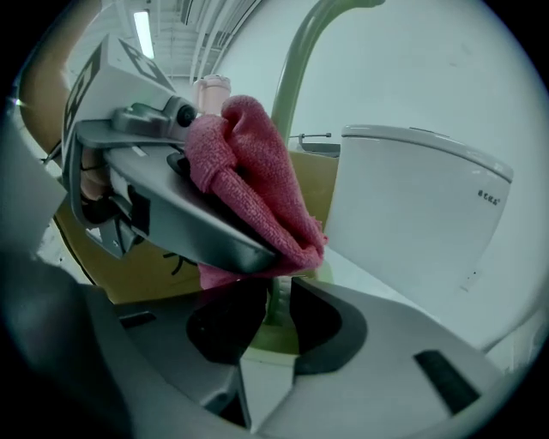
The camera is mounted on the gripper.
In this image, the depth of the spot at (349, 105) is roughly 38 cm.
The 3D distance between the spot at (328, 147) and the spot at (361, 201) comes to 36 cm.
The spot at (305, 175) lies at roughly 39 cm from the camera.
